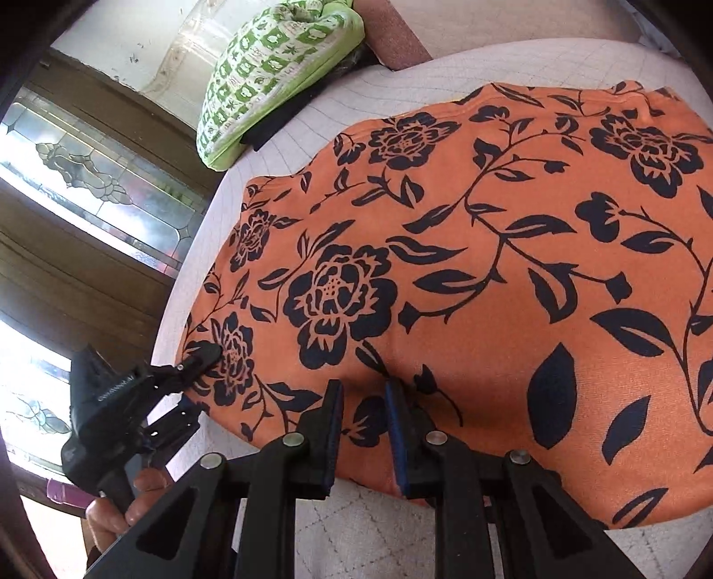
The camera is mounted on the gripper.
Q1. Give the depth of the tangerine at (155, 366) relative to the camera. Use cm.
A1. can't see any tangerine

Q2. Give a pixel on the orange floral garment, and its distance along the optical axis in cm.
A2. (490, 267), 10.9 centimeters

